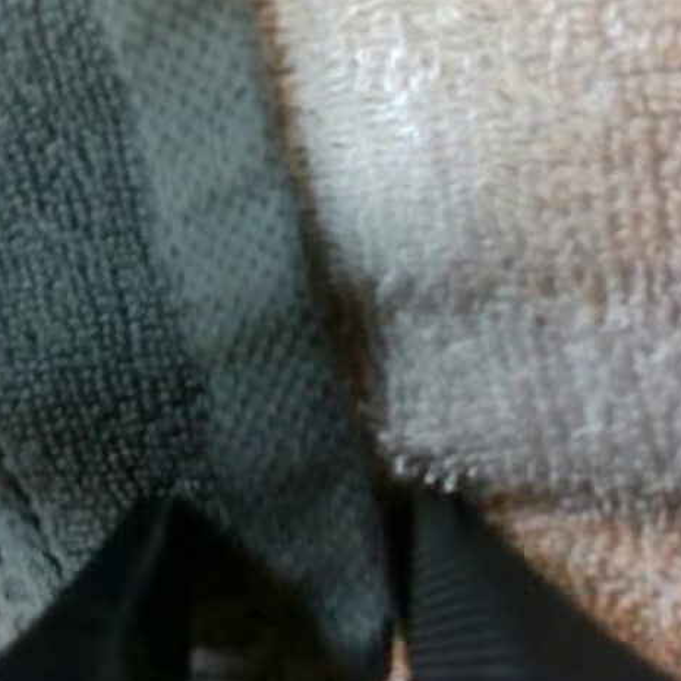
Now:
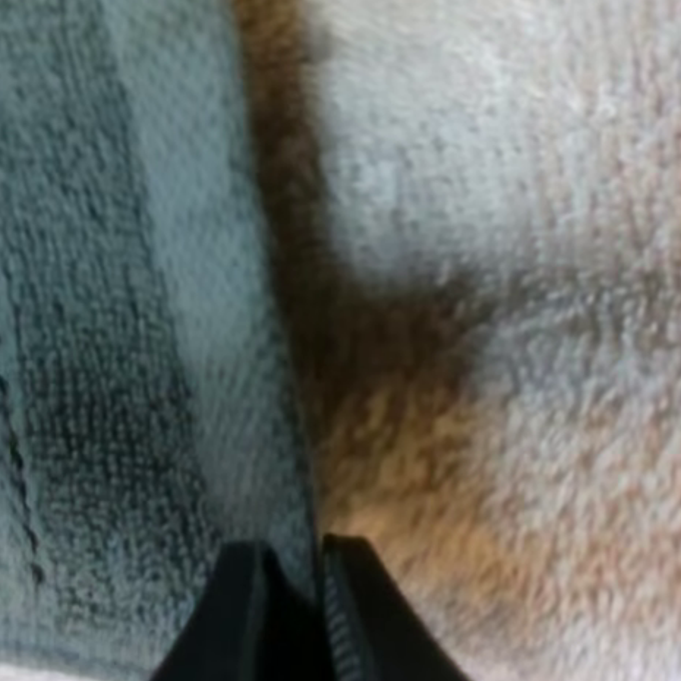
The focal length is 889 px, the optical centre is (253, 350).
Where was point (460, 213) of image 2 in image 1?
[468, 422]
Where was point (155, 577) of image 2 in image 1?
out of view
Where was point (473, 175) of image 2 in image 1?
[480, 385]
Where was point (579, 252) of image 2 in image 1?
[596, 465]
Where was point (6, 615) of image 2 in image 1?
out of view
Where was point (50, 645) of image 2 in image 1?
out of view
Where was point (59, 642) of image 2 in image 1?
out of view
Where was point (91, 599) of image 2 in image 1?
out of view
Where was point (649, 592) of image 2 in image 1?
out of view
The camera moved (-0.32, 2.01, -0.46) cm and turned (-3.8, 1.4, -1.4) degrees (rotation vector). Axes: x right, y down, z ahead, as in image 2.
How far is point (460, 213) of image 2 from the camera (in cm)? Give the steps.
In image 1: (468, 422)
Lens distortion: small
With the camera's turn undone = (468, 422) rotated by (3.8, -1.4, 1.4) degrees = (443, 368)
Shift in y = 368 - 213 = 155 px
Pixels from centre = 368 - 350 = 18 px
Depth = (focal length * move down - pixels from centre * move ahead) / shift = (889 * 2.01 - 18 * (-0.46)) / 155 = (1786.89 - (-8.28)) / 155 = 1795.17 / 155 = 11.6 cm
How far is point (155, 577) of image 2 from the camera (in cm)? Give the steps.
In image 1: out of view, so can't triangulate
Depth by eye: about 14.2 cm
